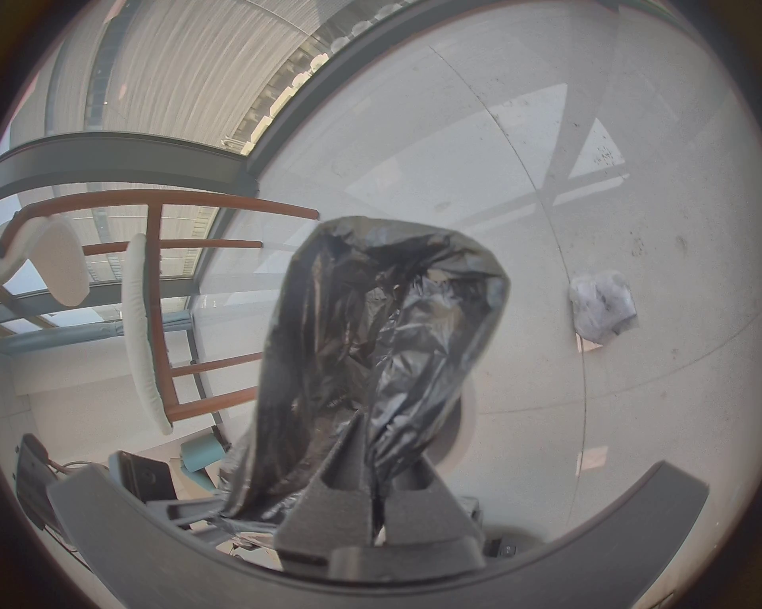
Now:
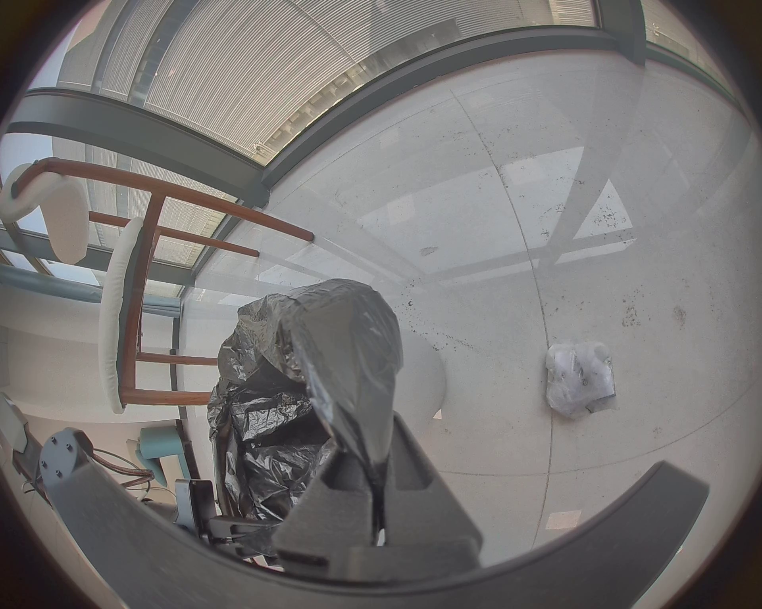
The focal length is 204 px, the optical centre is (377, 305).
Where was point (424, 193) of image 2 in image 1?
[425, 150]
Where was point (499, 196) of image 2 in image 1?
[501, 145]
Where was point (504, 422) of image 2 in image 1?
[539, 356]
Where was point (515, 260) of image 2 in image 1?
[527, 203]
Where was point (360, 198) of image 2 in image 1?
[360, 166]
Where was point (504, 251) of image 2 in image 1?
[515, 196]
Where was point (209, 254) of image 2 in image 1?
[208, 258]
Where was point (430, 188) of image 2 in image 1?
[430, 145]
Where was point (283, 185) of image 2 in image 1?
[271, 170]
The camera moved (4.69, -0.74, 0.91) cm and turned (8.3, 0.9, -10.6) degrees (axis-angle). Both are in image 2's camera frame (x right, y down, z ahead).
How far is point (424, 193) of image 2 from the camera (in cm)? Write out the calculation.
Same point in image 1: (425, 150)
Lens distortion: too large to triangulate
Estimated depth ≈ 37.4 cm
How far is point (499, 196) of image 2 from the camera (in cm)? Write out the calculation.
Same point in image 1: (501, 145)
Lens distortion: too large to triangulate
Estimated depth ≈ 29.9 cm
